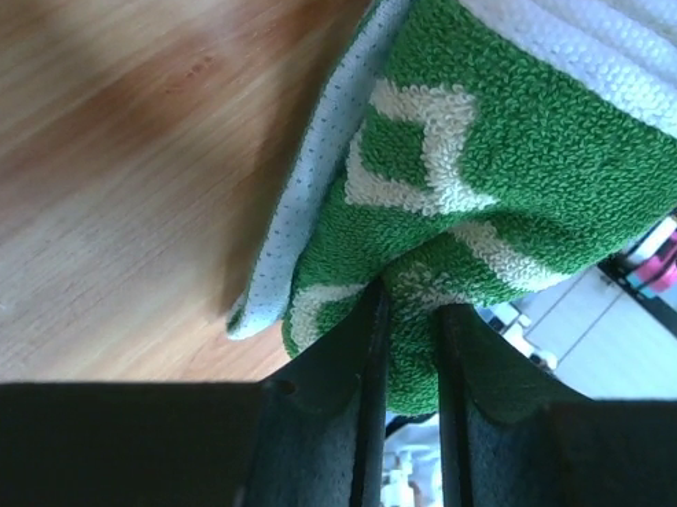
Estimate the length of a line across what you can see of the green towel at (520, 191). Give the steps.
True span ~ 5.3 cm
Edges: (370, 103), (616, 248)
Span in pixels = sqrt((616 - 370)**2 + (248 - 103)**2) = 286 px
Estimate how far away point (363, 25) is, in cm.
9.4
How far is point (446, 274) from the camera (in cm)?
11.3
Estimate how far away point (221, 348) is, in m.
0.16
